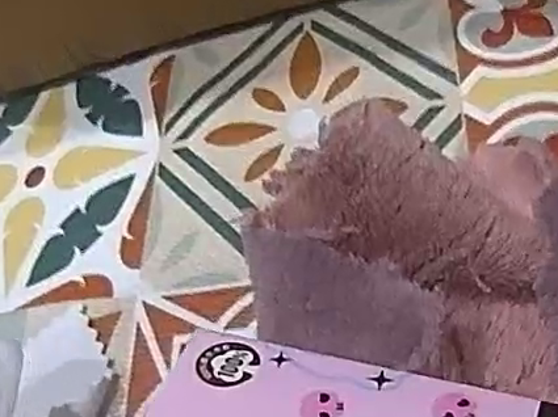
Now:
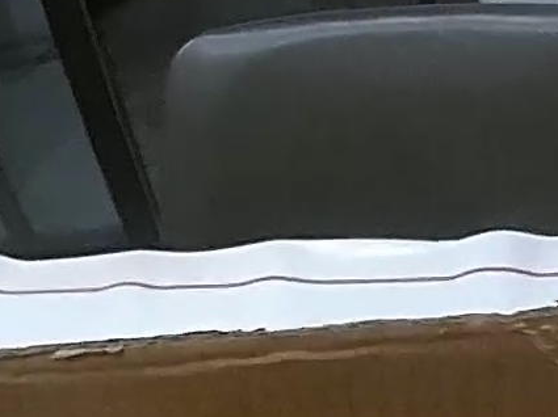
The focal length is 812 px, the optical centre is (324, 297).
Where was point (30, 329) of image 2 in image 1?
out of view
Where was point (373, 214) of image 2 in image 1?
out of view
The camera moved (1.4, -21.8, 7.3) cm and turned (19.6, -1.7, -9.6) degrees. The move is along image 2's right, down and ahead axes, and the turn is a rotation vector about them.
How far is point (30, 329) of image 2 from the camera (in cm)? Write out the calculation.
Match in image 1: out of view, so can't triangulate
Depth by eye ~ 48.3 cm
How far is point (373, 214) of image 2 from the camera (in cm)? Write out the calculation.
Match in image 1: out of view, so can't triangulate
Depth by eye ~ 50.7 cm
